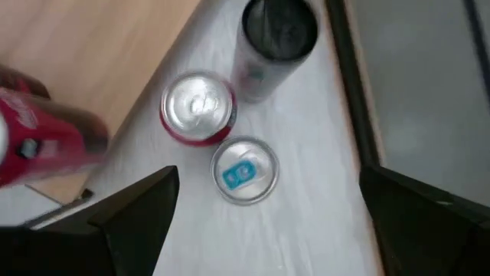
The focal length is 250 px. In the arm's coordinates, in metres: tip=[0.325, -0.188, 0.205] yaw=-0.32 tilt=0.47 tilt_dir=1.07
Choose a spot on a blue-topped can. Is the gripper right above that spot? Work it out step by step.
Blue-topped can: pixel (245, 170)
Going straight down, the gripper lands at: (249, 173)
Offset right in the image ≈ -0.004 m
Offset up in the image ≈ 0.003 m
Image right, in the arm's axes = (cos(yaw), sin(yaw)) = (cos(-0.32), sin(-0.32)) = (0.949, -0.315)
Image up, in the arm's axes = (-sin(yaw), cos(yaw)) = (0.315, 0.949)
Move = offset right · image right + offset up · image up = -0.004 · (0.949, -0.315) + 0.003 · (0.315, 0.949) = (-0.003, 0.004) m
Target = tip + move = (0.325, -0.188) + (-0.003, 0.004) = (0.322, -0.184) m
Distance to move = √((-0.003)² + 0.004²) = 0.005 m
Lined up (within 0.02 m)? 0.005 < 0.02, so yes
